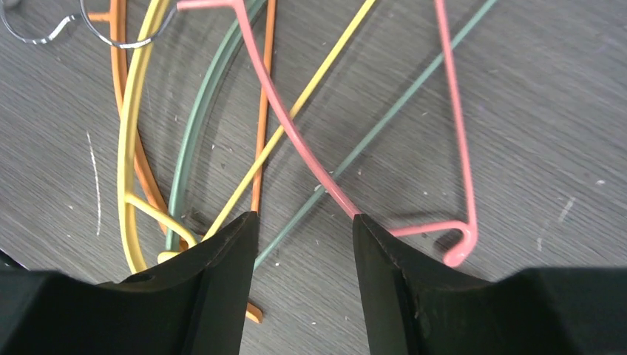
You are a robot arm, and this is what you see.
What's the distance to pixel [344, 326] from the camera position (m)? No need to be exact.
It's about 0.22 metres away.
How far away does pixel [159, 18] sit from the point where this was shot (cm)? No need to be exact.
Depth: 20 centimetres.
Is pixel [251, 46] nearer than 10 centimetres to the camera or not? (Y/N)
N
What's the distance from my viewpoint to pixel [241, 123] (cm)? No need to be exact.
22 centimetres from the camera.
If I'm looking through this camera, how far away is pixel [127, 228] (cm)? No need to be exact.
21 centimetres.
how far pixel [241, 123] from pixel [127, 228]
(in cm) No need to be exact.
~10 centimetres
